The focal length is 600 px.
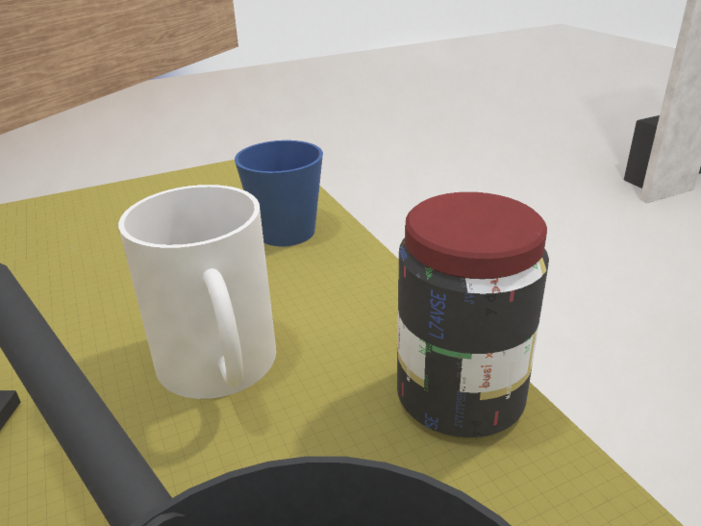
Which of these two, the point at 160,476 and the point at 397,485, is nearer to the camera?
the point at 397,485

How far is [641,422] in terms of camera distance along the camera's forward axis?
4.937 feet

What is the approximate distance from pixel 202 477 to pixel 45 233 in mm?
367

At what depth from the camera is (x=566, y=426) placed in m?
0.362

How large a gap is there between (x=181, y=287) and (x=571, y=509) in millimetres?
241

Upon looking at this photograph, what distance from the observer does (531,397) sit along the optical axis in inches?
15.09

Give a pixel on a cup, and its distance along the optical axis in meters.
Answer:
(283, 189), 0.517 meters

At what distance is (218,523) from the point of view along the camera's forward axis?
0.228m

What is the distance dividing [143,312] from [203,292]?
0.163 ft

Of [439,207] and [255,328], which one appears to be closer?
[439,207]

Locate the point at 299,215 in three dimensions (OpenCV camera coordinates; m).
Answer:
(-0.046, -0.042, 0.540)

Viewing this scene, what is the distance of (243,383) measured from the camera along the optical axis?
0.394m

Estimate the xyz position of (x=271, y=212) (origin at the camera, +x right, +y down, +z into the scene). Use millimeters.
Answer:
(-70, -44, 533)

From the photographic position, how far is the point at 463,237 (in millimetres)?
304

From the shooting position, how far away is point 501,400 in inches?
13.31

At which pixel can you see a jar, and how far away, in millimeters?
(469, 311), 303 millimeters

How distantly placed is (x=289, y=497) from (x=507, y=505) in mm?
139

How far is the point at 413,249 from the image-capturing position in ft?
1.029

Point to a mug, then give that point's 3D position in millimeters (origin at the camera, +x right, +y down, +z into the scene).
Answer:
(187, 280), at (-93, 10, 343)

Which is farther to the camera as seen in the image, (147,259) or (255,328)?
(255,328)
